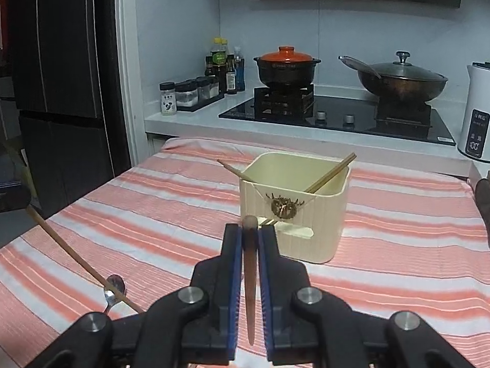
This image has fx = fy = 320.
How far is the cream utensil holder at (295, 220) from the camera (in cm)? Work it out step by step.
True size ≈ 16.0 cm
Edge pixels: (240, 199), (344, 213)
Size in pixels = √((344 − 240)² + (213 − 199)²) = 105 px
Depth = focal length × true size ÷ size in pixels = 320 × 16.0 ÷ 105 = 48.8 cm
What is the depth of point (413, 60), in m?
1.149
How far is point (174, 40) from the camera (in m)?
1.146
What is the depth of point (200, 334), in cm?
6.6
